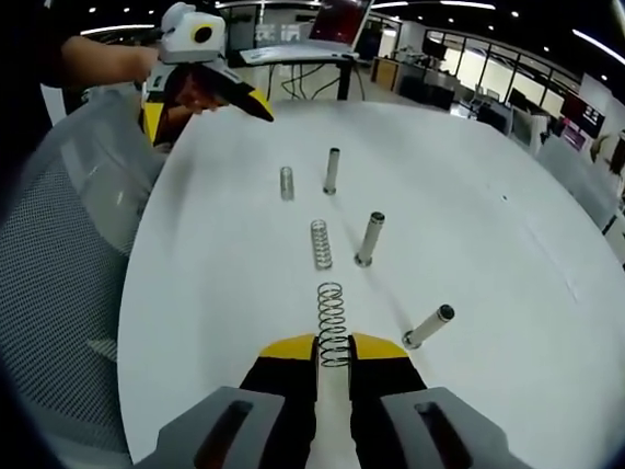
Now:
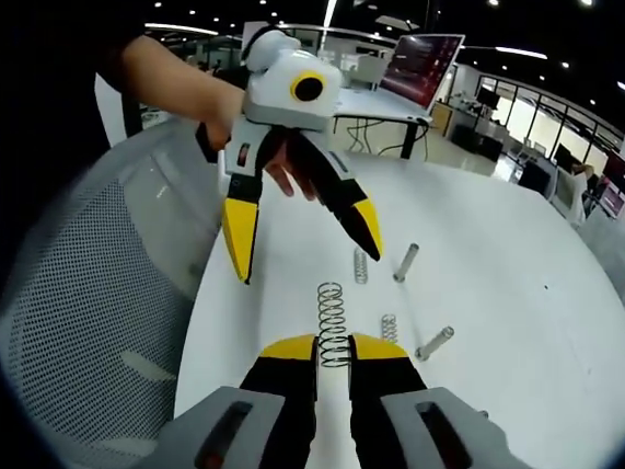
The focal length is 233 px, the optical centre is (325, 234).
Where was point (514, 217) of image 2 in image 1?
[464, 141]
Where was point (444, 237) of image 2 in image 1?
[383, 156]
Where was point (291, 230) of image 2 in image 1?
[222, 170]
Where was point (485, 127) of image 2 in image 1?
[434, 78]
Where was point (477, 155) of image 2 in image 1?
[428, 105]
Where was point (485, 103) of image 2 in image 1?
[432, 55]
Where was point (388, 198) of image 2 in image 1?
[321, 132]
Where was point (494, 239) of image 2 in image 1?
[440, 157]
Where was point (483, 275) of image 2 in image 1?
[430, 185]
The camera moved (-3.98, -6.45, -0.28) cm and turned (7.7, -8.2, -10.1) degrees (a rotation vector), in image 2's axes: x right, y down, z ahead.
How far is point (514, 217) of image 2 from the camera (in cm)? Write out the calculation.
Same point in image 1: (464, 141)
Lens distortion: too large to triangulate
Depth by eye ≈ 48.3 cm
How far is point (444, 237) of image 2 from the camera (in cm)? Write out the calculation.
Same point in image 1: (383, 156)
Lens distortion: too large to triangulate
Depth by eye ≈ 36.9 cm
